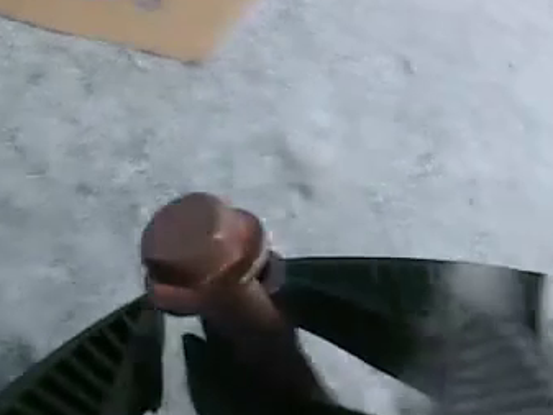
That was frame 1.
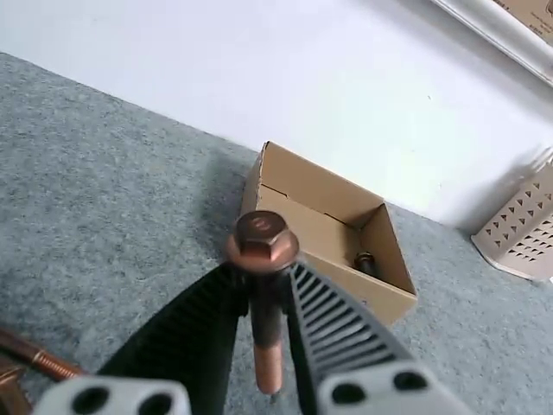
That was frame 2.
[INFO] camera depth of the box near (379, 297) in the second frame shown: 321 mm
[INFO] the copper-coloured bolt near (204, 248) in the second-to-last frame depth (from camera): 105 mm
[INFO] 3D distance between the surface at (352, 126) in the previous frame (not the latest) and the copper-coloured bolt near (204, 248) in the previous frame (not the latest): 265 mm
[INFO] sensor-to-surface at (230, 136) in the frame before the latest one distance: 304 mm
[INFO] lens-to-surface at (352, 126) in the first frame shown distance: 362 mm
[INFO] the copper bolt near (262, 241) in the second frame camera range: 109 mm
